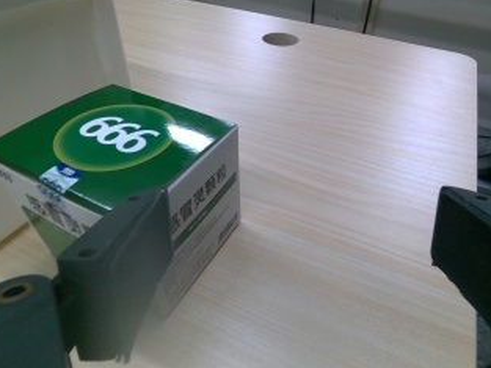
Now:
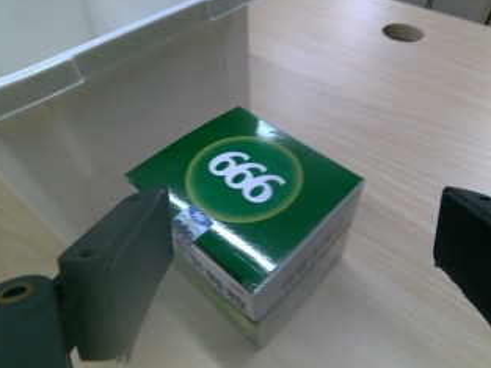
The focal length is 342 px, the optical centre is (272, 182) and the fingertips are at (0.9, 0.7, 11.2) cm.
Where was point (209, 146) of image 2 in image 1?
[80, 115]
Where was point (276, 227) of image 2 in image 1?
[150, 169]
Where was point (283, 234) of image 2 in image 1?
[157, 173]
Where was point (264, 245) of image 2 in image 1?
[137, 184]
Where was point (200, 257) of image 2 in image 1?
[70, 208]
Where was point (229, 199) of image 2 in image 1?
[101, 153]
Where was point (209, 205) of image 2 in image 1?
[79, 161]
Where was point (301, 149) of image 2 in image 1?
[176, 109]
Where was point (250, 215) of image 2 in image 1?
[123, 163]
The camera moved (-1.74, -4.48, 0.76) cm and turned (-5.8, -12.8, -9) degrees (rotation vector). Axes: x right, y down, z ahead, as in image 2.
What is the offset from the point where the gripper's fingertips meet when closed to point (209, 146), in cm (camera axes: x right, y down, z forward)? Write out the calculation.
Same point in image 1: (80, 115)
Lens distortion: small
Corrected for the turn = (80, 115) rotated by (5.8, 12.8, 9) degrees = (181, 64)
Disparity in y = 64 - 146 = -82 px
Pixels from centre = 64 - 182 = -118 px
Depth = (focal length * move down - pixels from centre * move ahead) / disparity = (342 * (-4.48) - (-118) * 0.76) / (-82) = (-1532.16 - (-89.68)) / (-82) = -1442.48 / (-82) = 17.6 cm
Right of the camera = (x - centre x) * depth / focal length = (209 - 272) * 17.6 / 342 = -3.2 cm
Down from the camera = (y - centre y) * depth / focal length = (146 - 182) * 17.6 / 342 = -1.9 cm
From the fingertips = (right, down, depth) - fingertips = (-3.2, -1.9, 17.6) - (0.9, 0.7, 11.2) = (-4.1, -2.6, 6.4) cm
Between the fingers? no
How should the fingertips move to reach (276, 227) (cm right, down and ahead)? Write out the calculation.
Same point in image 1: (150, 169)
Lens distortion: small
Corrected for the turn = (150, 169) rotated by (5.8, 12.8, 9) degrees = (236, 123)
Disparity in y = 123 - 227 = -104 px
Pixels from centre = 123 - 182 = -59 px
Depth = (focal length * move down - pixels from centre * move ahead) / disparity = (342 * (-4.48) - (-59) * 0.76) / (-104) = (-1532.16 - (-44.84)) / (-104) = -1487.32 / (-104) = 14.3 cm
Right of the camera = (x - centre x) * depth / focal length = (276 - 272) * 14.3 / 342 = 0.2 cm
Down from the camera = (y - centre y) * depth / focal length = (227 - 182) * 14.3 / 342 = 1.9 cm
From the fingertips = (right, down, depth) - fingertips = (0.2, 1.9, 14.3) - (0.9, 0.7, 11.2) = (-0.7, 1.2, 3.1) cm
Between the fingers? no
